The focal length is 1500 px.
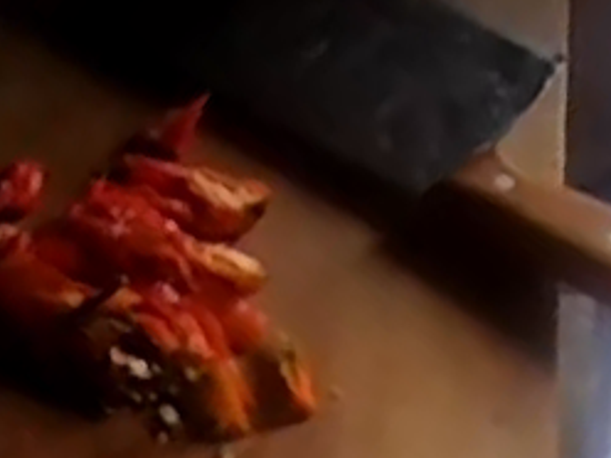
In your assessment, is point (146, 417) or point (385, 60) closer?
point (146, 417)

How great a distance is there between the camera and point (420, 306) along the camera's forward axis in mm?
504

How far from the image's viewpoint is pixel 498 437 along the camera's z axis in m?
0.485

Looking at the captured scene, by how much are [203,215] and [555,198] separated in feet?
0.391

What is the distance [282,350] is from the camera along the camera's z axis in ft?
1.610

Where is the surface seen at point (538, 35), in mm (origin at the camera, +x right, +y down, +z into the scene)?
(90, -75, 577)

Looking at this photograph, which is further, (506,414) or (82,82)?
(82,82)

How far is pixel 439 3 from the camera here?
1.884ft

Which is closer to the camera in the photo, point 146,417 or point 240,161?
point 146,417

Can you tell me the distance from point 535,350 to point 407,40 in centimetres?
13.4

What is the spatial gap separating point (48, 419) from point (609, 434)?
44.2 centimetres

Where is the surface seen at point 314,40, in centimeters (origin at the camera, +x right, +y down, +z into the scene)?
(0.3, -7.1, 56.8)

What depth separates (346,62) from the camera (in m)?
0.562

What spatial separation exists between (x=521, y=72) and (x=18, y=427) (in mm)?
223

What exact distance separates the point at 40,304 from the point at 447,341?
0.134 meters

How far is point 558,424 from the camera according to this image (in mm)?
492

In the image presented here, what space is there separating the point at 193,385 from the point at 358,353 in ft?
0.183

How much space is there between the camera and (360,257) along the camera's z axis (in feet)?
1.678

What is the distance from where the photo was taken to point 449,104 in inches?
21.33

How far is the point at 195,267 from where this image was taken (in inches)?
19.58

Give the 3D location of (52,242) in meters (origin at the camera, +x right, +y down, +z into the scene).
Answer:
(-0.083, 0.005, 0.500)
